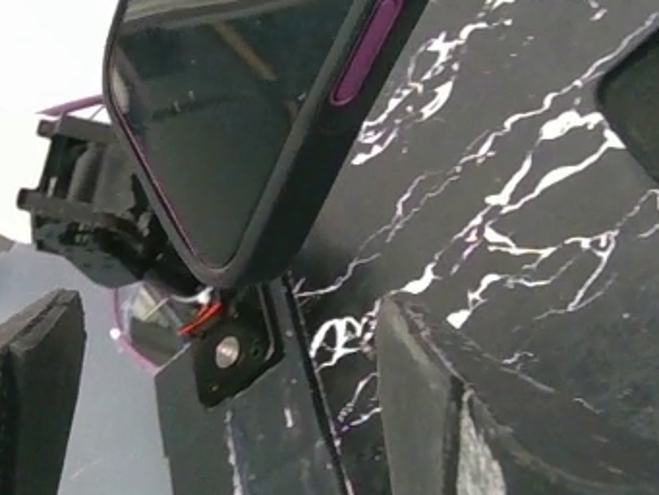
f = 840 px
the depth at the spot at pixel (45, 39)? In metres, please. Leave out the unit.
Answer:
0.735
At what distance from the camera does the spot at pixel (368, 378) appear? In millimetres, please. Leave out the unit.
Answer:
449
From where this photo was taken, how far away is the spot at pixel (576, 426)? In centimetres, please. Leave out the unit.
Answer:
8.8
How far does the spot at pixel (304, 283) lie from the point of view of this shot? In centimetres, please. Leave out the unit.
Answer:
51.4
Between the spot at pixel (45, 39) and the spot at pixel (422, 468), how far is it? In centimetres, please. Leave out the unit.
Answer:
71.4
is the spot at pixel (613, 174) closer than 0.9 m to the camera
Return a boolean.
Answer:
True
